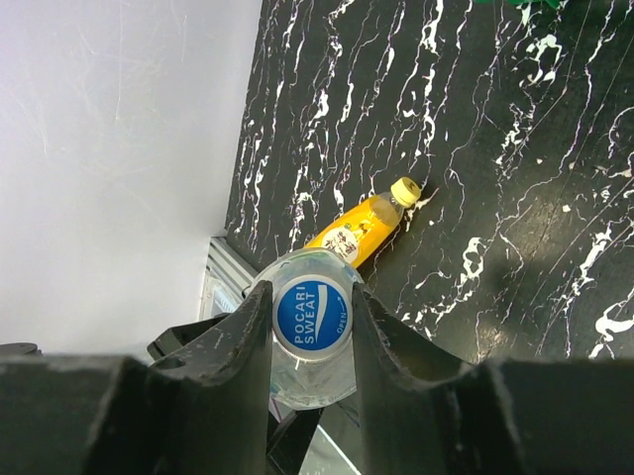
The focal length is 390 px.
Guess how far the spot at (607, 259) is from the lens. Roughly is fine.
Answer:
31 centimetres.
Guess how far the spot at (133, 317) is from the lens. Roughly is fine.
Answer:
85 centimetres.
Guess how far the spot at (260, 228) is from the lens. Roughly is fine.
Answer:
72 centimetres.
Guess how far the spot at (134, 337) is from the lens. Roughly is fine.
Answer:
87 centimetres.
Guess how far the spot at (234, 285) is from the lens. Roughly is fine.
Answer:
80 centimetres.
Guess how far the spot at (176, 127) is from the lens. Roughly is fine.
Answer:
73 centimetres.
